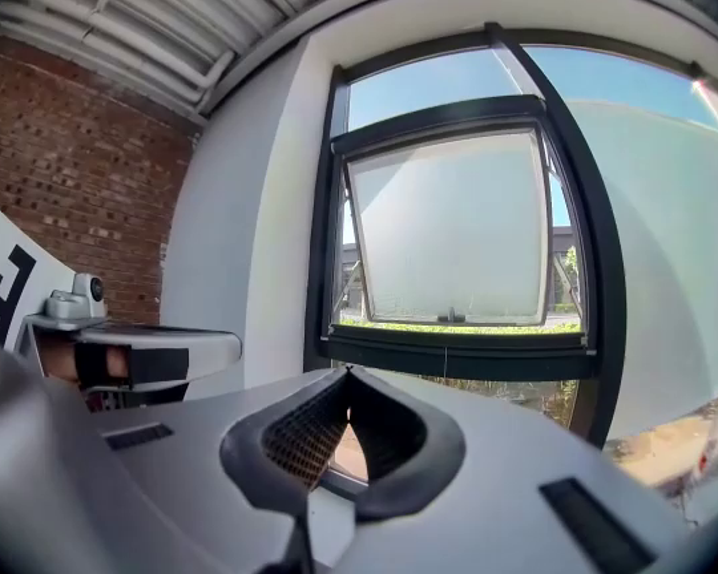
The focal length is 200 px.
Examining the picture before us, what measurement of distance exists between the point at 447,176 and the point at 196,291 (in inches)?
43.91

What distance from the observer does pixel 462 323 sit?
0.841m

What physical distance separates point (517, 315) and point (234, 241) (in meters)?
1.112

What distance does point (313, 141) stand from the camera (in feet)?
2.367

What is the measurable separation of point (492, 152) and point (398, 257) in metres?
0.593

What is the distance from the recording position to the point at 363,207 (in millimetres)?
894

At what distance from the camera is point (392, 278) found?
3.069ft

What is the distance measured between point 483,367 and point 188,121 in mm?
2320

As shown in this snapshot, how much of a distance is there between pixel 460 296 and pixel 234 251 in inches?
34.63

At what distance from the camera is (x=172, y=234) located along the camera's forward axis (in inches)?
39.38

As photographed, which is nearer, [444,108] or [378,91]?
[444,108]

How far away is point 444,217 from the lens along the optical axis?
2.498 feet

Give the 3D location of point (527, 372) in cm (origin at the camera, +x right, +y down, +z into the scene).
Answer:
(45.1, 23.9, 43.9)

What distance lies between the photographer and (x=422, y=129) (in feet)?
1.946

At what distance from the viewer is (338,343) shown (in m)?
0.690

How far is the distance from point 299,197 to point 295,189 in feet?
0.112

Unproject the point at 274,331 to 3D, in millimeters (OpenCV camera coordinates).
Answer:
(-258, 140, 587)

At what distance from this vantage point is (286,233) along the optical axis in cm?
62.2

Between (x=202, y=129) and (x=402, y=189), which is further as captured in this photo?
(x=202, y=129)

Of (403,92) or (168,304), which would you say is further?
(168,304)

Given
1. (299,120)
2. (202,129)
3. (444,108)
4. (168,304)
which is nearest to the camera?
(444,108)

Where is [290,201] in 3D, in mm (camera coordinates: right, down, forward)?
(-236, -294, 631)

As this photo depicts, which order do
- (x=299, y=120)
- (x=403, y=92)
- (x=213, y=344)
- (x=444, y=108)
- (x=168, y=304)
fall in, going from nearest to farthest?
1. (x=213, y=344)
2. (x=444, y=108)
3. (x=299, y=120)
4. (x=403, y=92)
5. (x=168, y=304)
